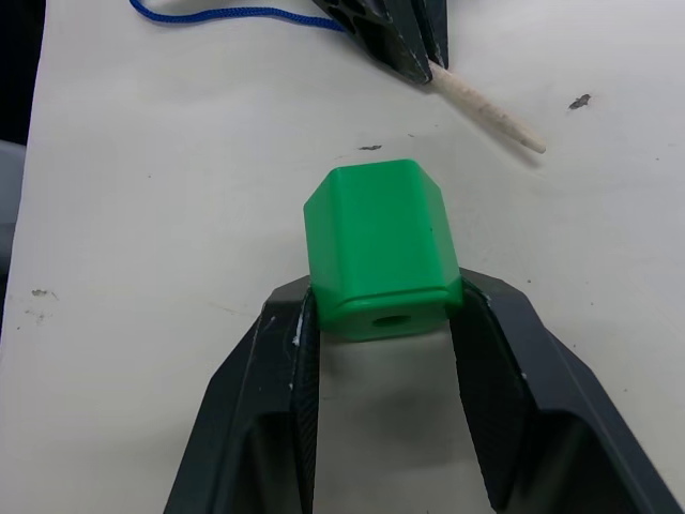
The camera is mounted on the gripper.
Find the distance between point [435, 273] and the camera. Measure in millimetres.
75 millimetres
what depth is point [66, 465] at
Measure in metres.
0.095 metres
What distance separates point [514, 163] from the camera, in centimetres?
11.6 centimetres
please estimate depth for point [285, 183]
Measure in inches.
4.7 inches
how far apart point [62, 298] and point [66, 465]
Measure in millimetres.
42 millimetres
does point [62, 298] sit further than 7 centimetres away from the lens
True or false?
true
